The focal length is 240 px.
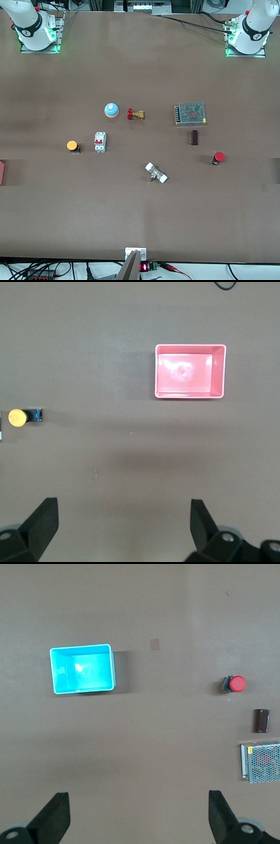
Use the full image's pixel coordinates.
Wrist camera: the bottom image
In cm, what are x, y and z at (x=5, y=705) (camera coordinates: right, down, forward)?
(-36.0, 0.4, 65.2)

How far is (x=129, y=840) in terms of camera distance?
0.66 metres

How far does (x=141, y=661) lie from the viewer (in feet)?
2.04

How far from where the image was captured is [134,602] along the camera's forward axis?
61.1 cm

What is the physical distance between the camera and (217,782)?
63.1 centimetres

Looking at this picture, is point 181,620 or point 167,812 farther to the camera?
point 167,812

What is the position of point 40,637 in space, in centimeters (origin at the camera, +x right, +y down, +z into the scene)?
(-25.9, -17.4, 63.4)

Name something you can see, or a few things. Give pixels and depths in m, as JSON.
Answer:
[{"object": "red button", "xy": [237, 684], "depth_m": 0.534}, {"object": "cyan box", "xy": [81, 669], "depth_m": 0.632}]

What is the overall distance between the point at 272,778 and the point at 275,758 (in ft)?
0.18

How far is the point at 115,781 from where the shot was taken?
25.52 inches

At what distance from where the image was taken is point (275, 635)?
0.59 meters

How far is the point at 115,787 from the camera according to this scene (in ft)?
2.13

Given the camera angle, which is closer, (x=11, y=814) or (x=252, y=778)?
(x=252, y=778)

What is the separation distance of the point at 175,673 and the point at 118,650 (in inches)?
6.23

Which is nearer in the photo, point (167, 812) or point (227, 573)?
point (227, 573)

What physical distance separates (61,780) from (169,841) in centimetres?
34.8

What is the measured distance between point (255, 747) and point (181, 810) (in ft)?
0.87

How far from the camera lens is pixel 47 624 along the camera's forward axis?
24.80 inches
